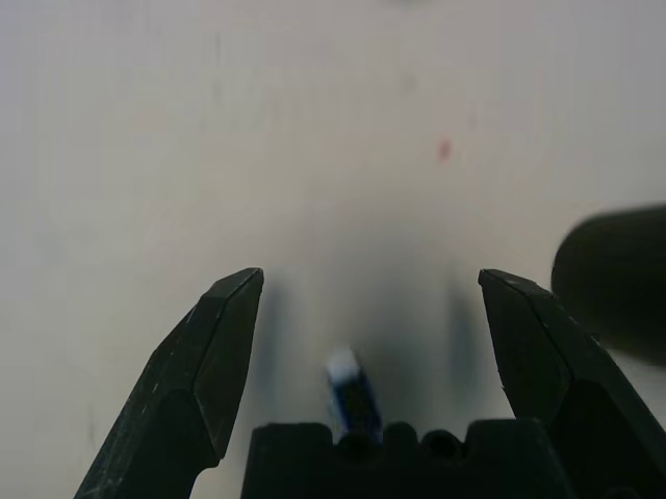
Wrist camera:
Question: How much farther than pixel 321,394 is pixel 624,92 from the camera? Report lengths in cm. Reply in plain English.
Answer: Estimated 3.1 centimeters.

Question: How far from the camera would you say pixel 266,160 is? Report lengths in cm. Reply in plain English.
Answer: Roughly 14.9 centimeters from the viewpoint.

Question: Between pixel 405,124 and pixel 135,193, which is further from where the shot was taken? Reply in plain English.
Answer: Pixel 405,124 lies farther out.

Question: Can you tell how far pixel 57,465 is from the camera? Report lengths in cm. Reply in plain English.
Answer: It's roughly 13.4 centimeters from the lens.

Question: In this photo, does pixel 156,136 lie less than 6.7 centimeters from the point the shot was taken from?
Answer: No.

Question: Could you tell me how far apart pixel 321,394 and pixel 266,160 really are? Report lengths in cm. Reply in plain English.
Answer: 9.0 centimeters

